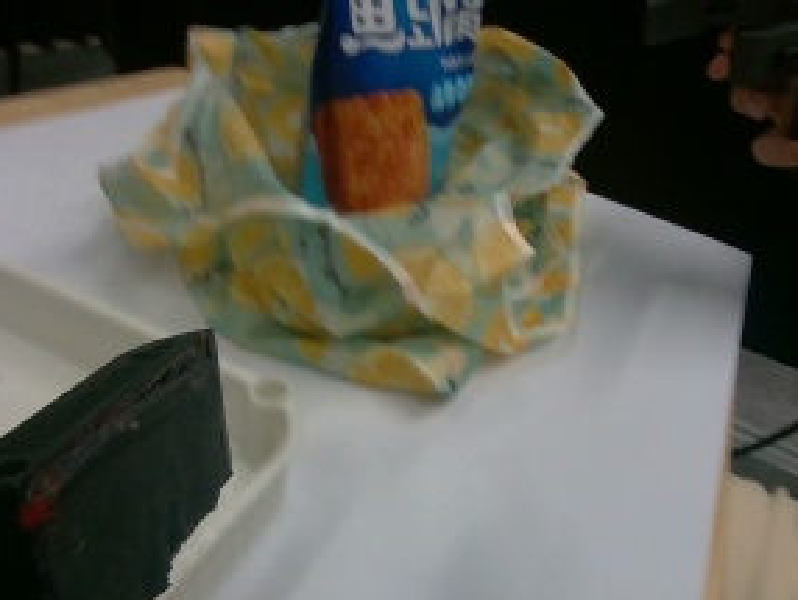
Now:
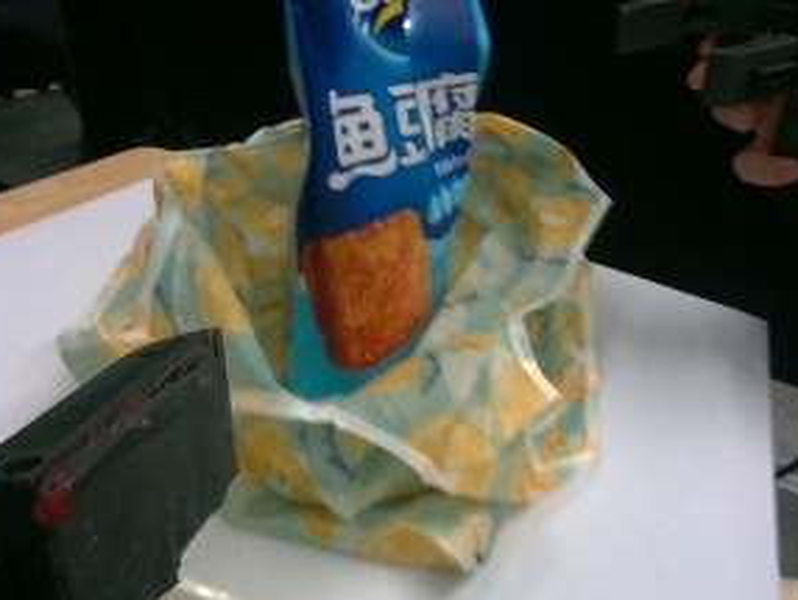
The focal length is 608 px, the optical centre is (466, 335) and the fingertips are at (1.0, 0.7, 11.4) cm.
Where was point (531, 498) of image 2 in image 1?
[505, 351]
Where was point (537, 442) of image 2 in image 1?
[515, 308]
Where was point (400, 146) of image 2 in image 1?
[407, 27]
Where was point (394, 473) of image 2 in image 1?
[383, 306]
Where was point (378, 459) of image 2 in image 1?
[369, 290]
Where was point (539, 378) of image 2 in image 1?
[517, 237]
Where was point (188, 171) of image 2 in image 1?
[218, 45]
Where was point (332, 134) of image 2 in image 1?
[346, 3]
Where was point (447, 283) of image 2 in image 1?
[448, 174]
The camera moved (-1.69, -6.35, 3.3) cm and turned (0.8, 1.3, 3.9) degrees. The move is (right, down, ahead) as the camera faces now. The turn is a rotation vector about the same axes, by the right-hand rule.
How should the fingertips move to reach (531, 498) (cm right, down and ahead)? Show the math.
Same point in image 1: (505, 351)
Lens distortion: small
Corrected for the turn = (505, 351) rotated by (-0.8, -1.3, -3.9) degrees = (492, 357)
Disparity in y = 357 - 498 = -141 px
Pixels from centre = 357 - 335 = 22 px
Depth = (focal length * move down - pixels from centre * move ahead) / disparity = (608 * (-6.35) - 22 * 3.3) / (-141) = (-3860.8 - 72.6) / (-141) = -3933.4 / (-141) = 27.9 cm
Right of the camera = (x - centre x) * depth / focal length = (531 - 466) * 27.9 / 608 = 3.0 cm
Down from the camera = (y - centre y) * depth / focal length = (498 - 335) * 27.9 / 608 = 7.5 cm
Offset = (right, down, depth) - fingertips = (3.0, 7.5, 27.9) - (1.0, 0.7, 11.4) = (2.0, 6.8, 16.5) cm
Between the fingers? no
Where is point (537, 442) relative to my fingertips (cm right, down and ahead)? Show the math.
Same point in image 1: (515, 308)
Lens distortion: small
Corrected for the turn = (515, 308) rotated by (-0.8, -1.3, -3.9) degrees = (499, 314)
Disparity in y = 314 - 442 = -128 px
Pixels from centre = 314 - 335 = -21 px
Depth = (focal length * move down - pixels from centre * move ahead) / disparity = (608 * (-6.35) - (-21) * 3.3) / (-128) = (-3860.8 - (-69.3)) / (-128) = -3791.5 / (-128) = 29.6 cm
Right of the camera = (x - centre x) * depth / focal length = (537 - 466) * 29.6 / 608 = 3.5 cm
Down from the camera = (y - centre y) * depth / focal length = (442 - 335) * 29.6 / 608 = 5.2 cm
Offset = (right, down, depth) - fingertips = (3.5, 5.2, 29.6) - (1.0, 0.7, 11.4) = (2.5, 4.5, 18.2) cm
Between the fingers? no
